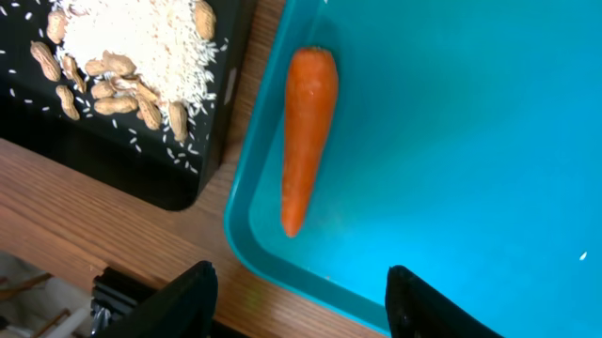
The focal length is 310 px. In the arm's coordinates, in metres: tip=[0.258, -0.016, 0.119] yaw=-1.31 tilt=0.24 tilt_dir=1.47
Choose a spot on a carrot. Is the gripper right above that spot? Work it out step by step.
Carrot: at (312, 81)
Where the gripper would land: (342, 154)
Error right in the picture: about -0.015 m
Error up in the picture: about 0.051 m
Picture right, in the arm's axes = (cos(yaw), sin(yaw)) = (cos(-1.31), sin(-1.31)) = (0.258, -0.966)
Picture up, in the arm's axes = (-sin(yaw), cos(yaw)) = (0.966, 0.258)
Move = error right * picture right + error up * picture up = -0.015 * (0.258, -0.966) + 0.051 * (0.966, 0.258) = (0.045, 0.028) m
Target = tip + move = (0.258, -0.016) + (0.045, 0.028) = (0.303, 0.012) m
Distance to move = sqrt(0.045^2 + 0.028^2) = 0.053 m
Lined up (within 0.02 m)? 0.053 >= 0.02, so no
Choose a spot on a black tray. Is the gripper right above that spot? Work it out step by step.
Black tray: at (85, 144)
Where the gripper would land: (342, 154)
Error right in the picture: about -0.205 m
Error up in the picture: about -0.005 m, after correcting for the viewing angle (in raw pixels, the point is above the landing spot)
Picture right, in the arm's axes = (cos(yaw), sin(yaw)) = (cos(-1.31), sin(-1.31)) = (0.258, -0.966)
Picture up, in the arm's axes = (-sin(yaw), cos(yaw)) = (0.966, 0.258)
Move = error right * picture right + error up * picture up = -0.205 * (0.258, -0.966) + (-0.005) * (0.966, 0.258) = (-0.058, 0.197) m
Target = tip + move = (0.258, -0.016) + (-0.058, 0.197) = (0.200, 0.181) m
Distance to move = sqrt((-0.058)^2 + 0.197^2) = 0.205 m
Lined up (within 0.02 m)? 0.205 >= 0.02, so no
